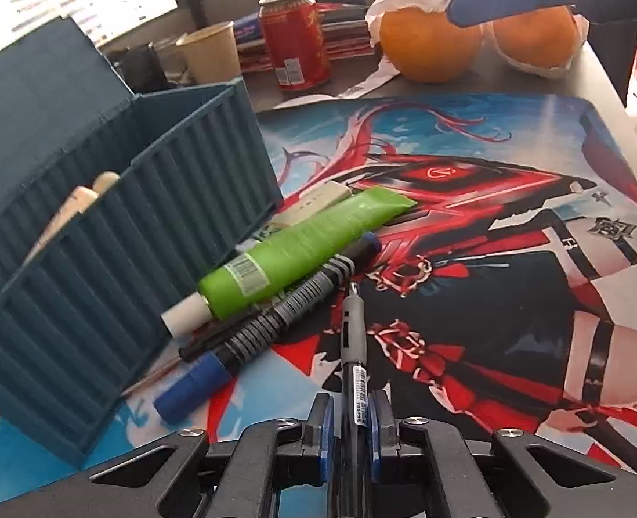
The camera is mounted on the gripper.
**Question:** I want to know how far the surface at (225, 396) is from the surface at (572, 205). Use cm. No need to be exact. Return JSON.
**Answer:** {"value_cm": 23}

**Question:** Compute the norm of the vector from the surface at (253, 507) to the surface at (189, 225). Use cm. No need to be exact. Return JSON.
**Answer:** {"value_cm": 19}

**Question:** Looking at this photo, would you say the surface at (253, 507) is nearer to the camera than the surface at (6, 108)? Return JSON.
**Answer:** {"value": true}

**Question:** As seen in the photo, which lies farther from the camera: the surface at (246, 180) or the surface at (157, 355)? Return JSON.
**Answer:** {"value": "surface at (246, 180)"}

